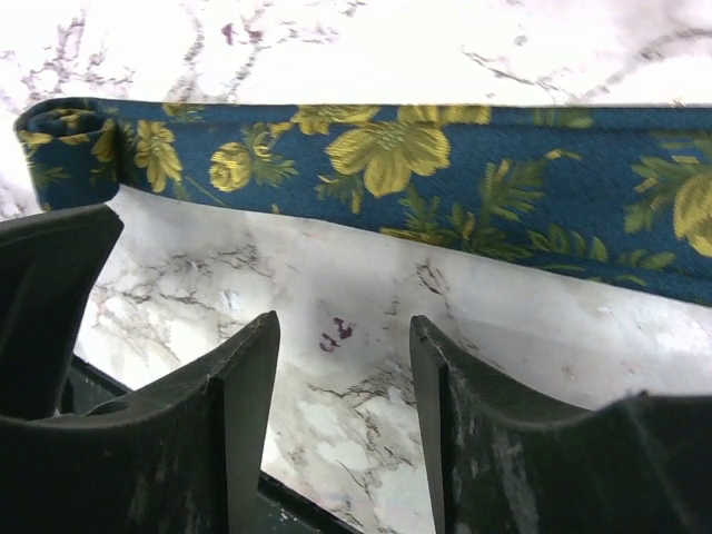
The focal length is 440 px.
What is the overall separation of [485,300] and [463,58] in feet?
0.25

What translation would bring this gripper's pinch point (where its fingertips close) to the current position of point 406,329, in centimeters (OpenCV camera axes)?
(2.3, 0.3, 1.4)

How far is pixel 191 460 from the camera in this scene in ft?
0.25

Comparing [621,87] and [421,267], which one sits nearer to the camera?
[621,87]

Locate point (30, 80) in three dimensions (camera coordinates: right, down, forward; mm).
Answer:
(-221, -127, 289)

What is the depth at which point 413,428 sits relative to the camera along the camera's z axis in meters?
0.17

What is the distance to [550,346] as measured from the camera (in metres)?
0.14

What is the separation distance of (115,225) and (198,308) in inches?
3.41

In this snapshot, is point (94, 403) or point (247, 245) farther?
point (94, 403)

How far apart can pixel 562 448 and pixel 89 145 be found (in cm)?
22.6

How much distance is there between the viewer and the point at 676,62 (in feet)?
0.35

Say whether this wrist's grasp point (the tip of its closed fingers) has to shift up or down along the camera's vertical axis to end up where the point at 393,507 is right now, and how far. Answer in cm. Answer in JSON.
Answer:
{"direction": "down", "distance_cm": 8.0}

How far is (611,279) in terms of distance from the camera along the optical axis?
0.390ft

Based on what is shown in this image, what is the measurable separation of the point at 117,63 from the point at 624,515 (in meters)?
0.28

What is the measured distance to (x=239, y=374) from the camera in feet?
0.35

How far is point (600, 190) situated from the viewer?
0.11 m

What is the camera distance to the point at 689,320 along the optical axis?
115mm

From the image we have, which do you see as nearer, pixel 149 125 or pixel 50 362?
pixel 50 362

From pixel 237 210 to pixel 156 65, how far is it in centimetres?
8.9

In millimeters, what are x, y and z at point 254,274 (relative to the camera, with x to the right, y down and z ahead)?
(-49, 2, 203)

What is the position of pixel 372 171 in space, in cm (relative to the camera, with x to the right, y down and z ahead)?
(0.4, -3.2, 14.3)

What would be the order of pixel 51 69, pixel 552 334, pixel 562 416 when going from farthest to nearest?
pixel 51 69, pixel 552 334, pixel 562 416

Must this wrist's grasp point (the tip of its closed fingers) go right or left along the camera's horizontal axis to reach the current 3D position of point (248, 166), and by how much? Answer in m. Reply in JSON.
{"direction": "left", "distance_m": 0.038}

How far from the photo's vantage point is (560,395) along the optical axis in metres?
0.14

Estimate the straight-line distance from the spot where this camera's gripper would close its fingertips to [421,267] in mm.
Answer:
35

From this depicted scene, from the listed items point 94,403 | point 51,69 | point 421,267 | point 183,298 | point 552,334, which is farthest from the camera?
point 94,403

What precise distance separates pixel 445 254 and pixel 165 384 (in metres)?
0.10
